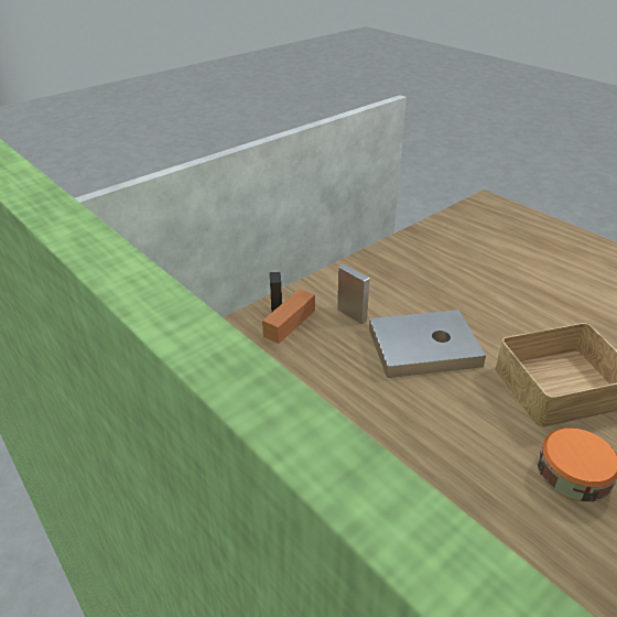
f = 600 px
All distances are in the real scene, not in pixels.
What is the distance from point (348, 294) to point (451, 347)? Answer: roughly 17.6 cm
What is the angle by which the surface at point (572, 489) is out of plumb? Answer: roughly 0°
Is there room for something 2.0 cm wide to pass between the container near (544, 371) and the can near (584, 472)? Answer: yes
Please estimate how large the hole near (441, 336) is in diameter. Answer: roughly 2.7 cm
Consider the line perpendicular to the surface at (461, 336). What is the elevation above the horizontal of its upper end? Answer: roughly 90°
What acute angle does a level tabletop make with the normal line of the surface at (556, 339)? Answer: roughly 0°
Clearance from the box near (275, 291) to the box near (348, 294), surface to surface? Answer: roughly 8.8 cm
